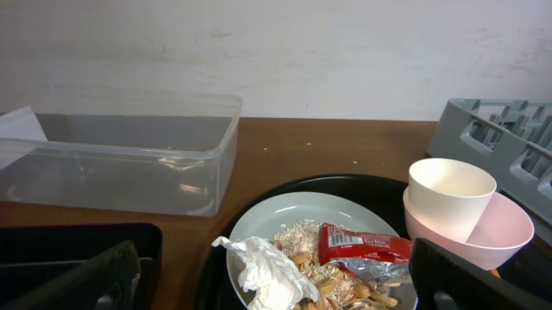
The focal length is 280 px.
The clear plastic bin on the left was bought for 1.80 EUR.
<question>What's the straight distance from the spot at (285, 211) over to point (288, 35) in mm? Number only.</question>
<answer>368</answer>
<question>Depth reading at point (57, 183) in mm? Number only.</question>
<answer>320</answer>
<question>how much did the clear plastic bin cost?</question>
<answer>The clear plastic bin cost 1.80 EUR.</answer>
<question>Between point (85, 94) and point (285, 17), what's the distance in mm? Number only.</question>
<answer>382</answer>
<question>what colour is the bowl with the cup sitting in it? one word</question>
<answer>Pink</answer>
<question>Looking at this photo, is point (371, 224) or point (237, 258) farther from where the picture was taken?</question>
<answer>point (371, 224)</answer>
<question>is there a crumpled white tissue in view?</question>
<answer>Yes, at the front of the bowl of scraps.</answer>
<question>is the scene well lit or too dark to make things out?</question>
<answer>It's well lit enough to make out the objects on the table.</answer>
